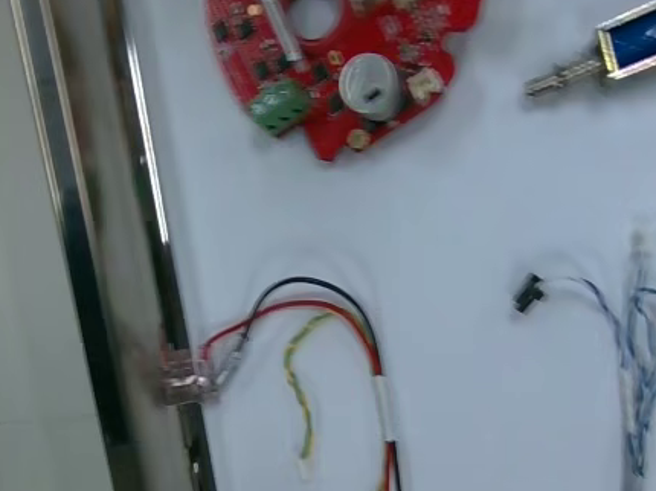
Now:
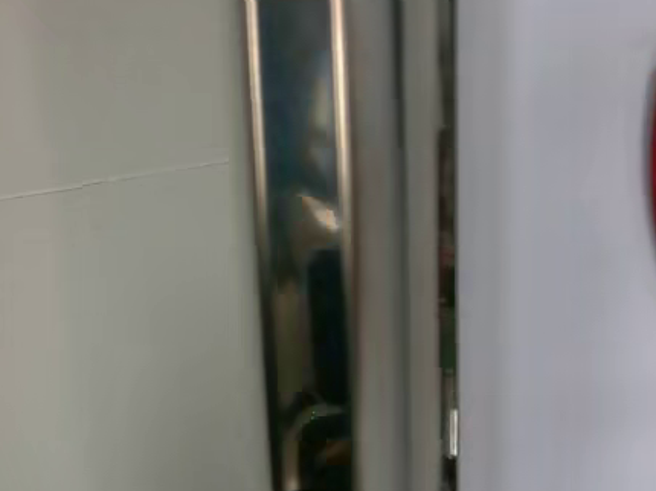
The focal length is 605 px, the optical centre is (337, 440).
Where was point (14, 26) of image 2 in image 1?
out of view
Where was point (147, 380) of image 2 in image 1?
[11, 179]
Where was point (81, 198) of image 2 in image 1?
out of view
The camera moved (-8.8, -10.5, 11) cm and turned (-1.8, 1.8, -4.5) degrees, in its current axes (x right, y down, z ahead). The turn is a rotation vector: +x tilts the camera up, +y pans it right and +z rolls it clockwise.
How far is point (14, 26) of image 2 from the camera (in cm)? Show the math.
Same point in image 1: out of view, so can't triangulate
Depth by eye: about 9.9 cm
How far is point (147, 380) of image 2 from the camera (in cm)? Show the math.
Same point in image 1: (11, 179)
Lens distortion: small
With the camera's turn undone = (11, 179) rotated by (1.8, -1.8, 4.5) degrees = (4, 125)
Shift in y = 125 - 380 = -255 px
Pixels from centre = 125 - 440 = -315 px
Depth = (focal length * move down - pixels from centre * move ahead) / shift = (605 * (-10.5) - (-315) * 11) / (-255) = (-6352.5 - (-3465)) / (-255) = -2887.5 / (-255) = 11.3 cm
